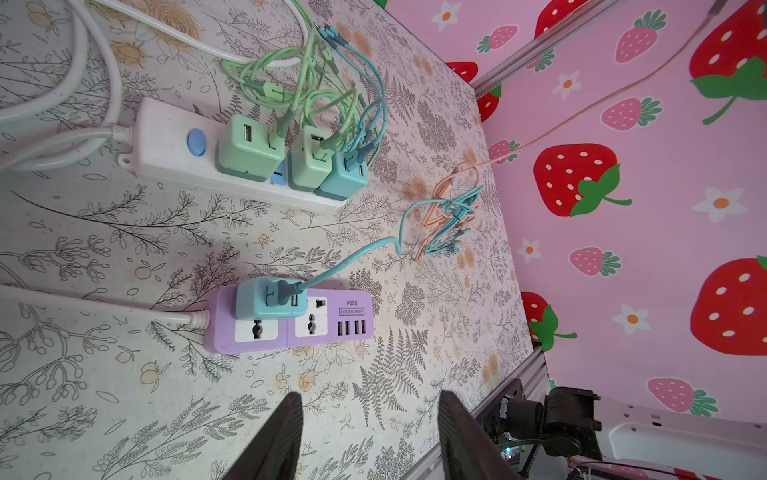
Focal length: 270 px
From the tips of the fingers, how far is it to the teal plug @ 344,179? -> 19.3 cm
What's the fingertip-to-target distance if the target is the white power strip @ 166,141? -> 22.2 cm
Am I to the right of the purple power strip @ 286,333, meaning I should slide left? -> Yes
How far apart are the jaw tips and the free socket @ 310,325? -> 16.5 cm
Give me the range from the camera to the purple power strip @ 286,333. -> 22.6 cm
